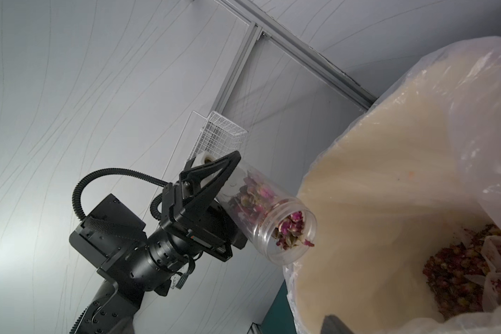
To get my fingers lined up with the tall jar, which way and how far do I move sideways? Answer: 4.4 centimetres right or so.
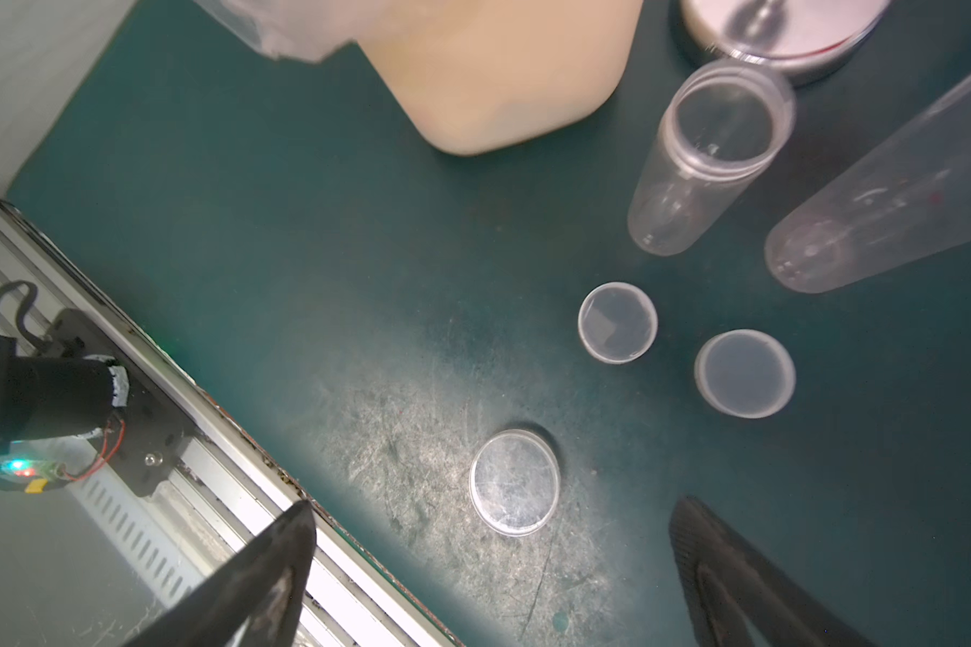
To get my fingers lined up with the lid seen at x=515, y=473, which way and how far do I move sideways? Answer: 1.7 centimetres right or so.
